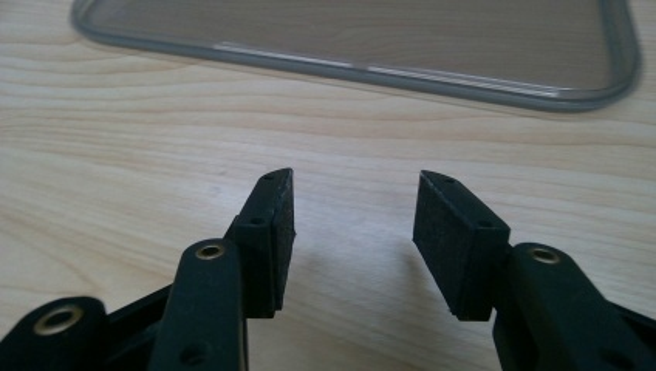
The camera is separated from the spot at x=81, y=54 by 189 mm.
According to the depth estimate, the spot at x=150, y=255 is 122 mm from the camera.
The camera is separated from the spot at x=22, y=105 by 170 mm.
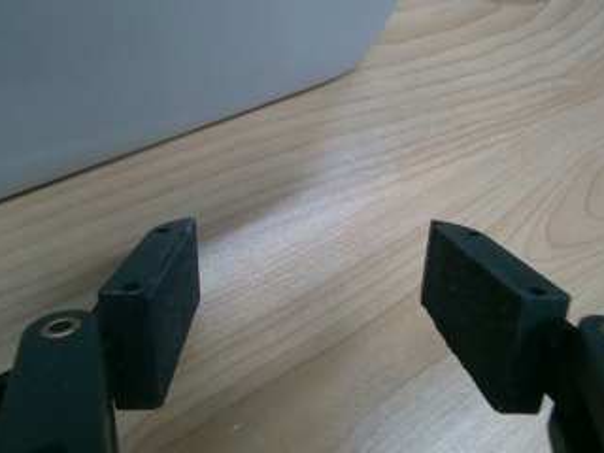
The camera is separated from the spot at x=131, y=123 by 113 mm.
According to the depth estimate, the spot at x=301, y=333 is 119 mm from the camera.
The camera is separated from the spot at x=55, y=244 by 109 mm.
